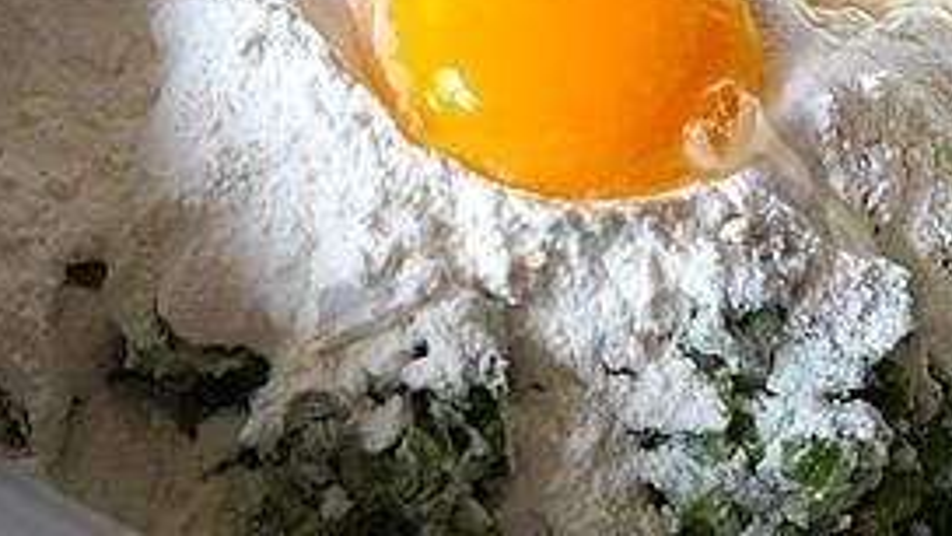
Give me the depth of the raw egg. (in centimeters) Leave out the unit.

37.7

For the log: distance between the point at (x=607, y=292) and the raw egg @ (x=572, y=40)? (in centimeters) Leave out the unit.

2.6

Estimate depth: the point at (x=607, y=292). (in centimeters) Leave out the unit.

36.9

